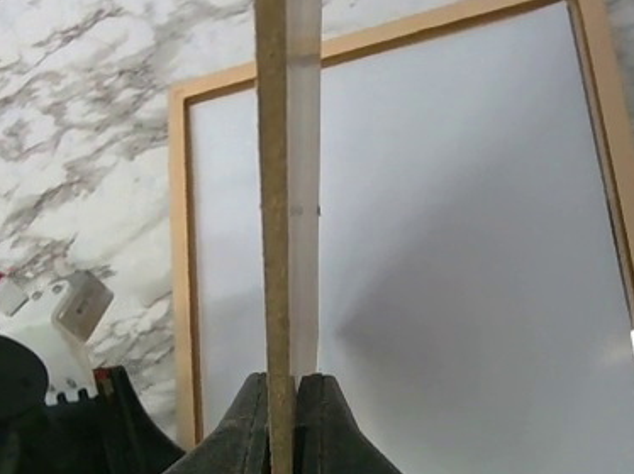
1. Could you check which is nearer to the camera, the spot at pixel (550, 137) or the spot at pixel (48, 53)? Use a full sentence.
Of the spot at pixel (550, 137) and the spot at pixel (48, 53), the camera is closer to the spot at pixel (550, 137).
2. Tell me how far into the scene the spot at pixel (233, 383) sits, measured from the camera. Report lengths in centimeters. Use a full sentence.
The camera sees the spot at pixel (233, 383) at a depth of 49.0cm.
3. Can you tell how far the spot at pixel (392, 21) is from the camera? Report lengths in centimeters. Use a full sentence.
The camera is separated from the spot at pixel (392, 21) by 52.7cm.
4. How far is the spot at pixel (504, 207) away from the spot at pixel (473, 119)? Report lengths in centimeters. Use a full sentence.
Taking depth into account, the spot at pixel (504, 207) and the spot at pixel (473, 119) are 7.0cm apart.
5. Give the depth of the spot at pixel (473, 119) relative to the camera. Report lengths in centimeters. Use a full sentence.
Measured from the camera, the spot at pixel (473, 119) is 48.4cm away.
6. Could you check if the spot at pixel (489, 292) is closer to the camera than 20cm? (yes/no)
No.
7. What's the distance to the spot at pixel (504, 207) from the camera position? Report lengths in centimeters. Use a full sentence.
The camera sees the spot at pixel (504, 207) at a depth of 45.8cm.
